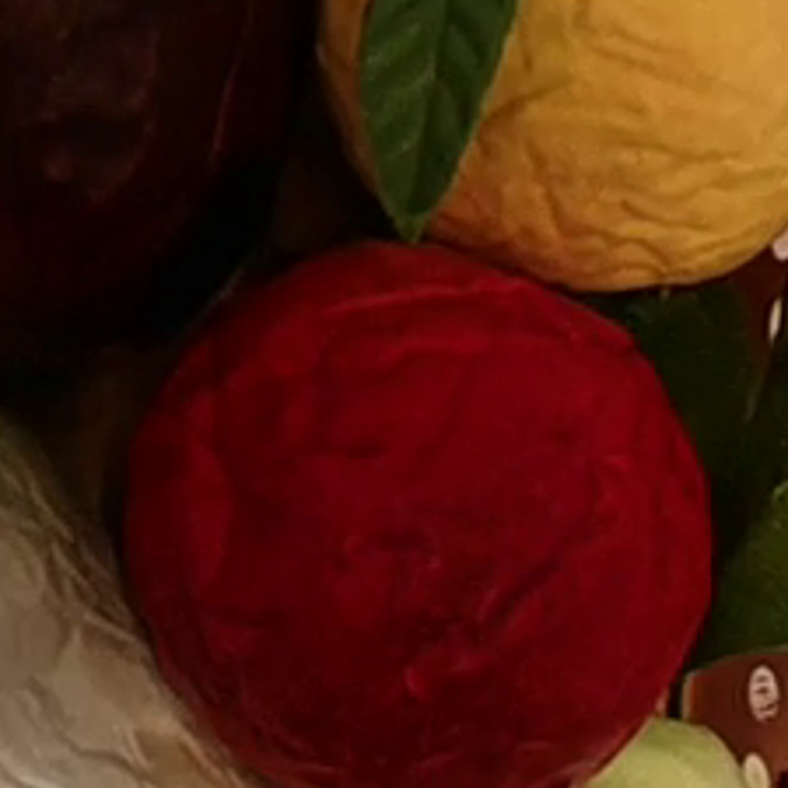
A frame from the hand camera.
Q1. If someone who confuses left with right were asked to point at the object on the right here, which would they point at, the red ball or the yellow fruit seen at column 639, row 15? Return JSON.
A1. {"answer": "the red ball"}

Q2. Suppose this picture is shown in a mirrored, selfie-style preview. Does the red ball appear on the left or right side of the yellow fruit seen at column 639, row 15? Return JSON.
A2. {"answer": "right"}

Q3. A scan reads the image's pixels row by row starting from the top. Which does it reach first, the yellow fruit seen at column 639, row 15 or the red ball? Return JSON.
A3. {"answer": "the yellow fruit"}

